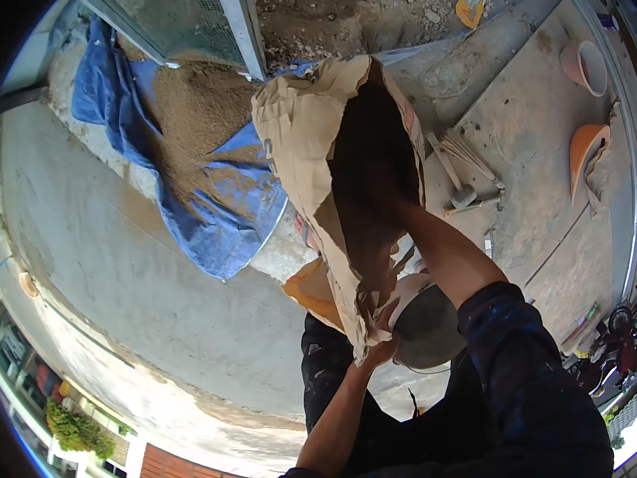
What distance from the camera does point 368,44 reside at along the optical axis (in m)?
0.532

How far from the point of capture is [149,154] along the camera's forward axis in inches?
27.95

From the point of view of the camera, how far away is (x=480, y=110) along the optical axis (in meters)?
0.590

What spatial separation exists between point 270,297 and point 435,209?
2.430 feet

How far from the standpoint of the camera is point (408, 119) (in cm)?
27.9

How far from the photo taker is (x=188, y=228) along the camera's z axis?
0.781 meters

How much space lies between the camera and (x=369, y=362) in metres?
0.399

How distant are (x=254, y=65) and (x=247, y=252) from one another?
0.595 metres

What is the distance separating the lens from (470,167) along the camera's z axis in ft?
2.282

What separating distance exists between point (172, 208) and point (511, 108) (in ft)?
4.057

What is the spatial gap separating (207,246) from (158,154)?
389mm

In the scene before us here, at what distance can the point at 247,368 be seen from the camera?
53.64 inches

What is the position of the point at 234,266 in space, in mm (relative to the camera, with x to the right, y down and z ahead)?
(-321, 100, 886)

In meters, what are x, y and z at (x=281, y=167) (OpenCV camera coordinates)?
(-0.028, -0.053, 0.175)

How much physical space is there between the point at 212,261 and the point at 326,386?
64.3 cm

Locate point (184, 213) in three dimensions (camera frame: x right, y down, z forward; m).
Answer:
(-0.485, -0.094, 0.788)

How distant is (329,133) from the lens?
0.153 m
